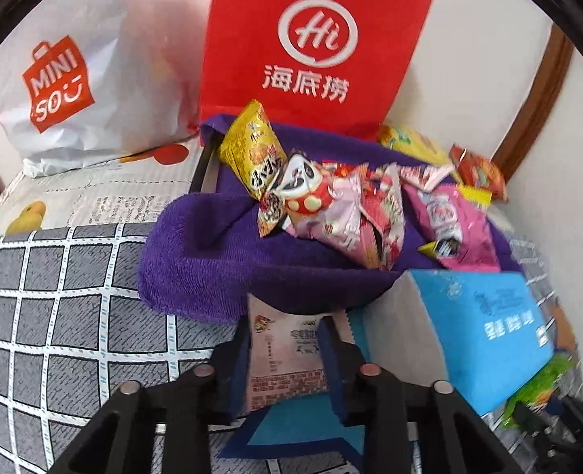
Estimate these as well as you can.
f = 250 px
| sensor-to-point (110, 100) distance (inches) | 6.5 |
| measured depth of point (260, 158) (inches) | 7.4 |
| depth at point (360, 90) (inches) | 9.8 |
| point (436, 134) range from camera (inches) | 16.8 |
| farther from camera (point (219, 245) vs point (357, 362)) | point (219, 245) |
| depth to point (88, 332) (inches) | 3.9 |
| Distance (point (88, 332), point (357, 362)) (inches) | 5.5 |
